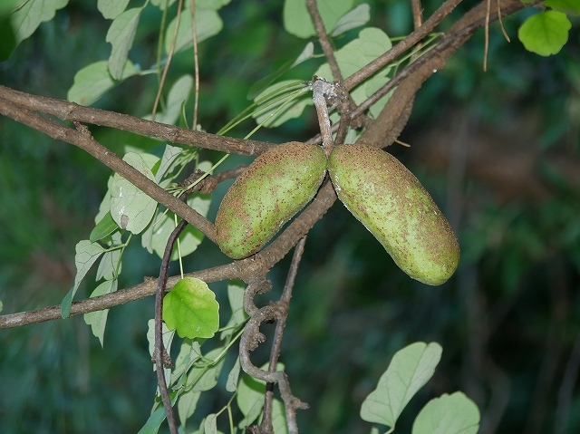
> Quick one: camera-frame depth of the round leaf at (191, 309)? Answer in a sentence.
It's 18.6 in away.
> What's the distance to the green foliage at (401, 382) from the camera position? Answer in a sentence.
The depth is 21.1 in.
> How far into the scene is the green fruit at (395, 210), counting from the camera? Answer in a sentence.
I'd estimate 17.9 in.
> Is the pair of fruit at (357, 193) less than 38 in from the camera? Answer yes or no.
yes
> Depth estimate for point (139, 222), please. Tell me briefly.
Looks like 19.1 in.
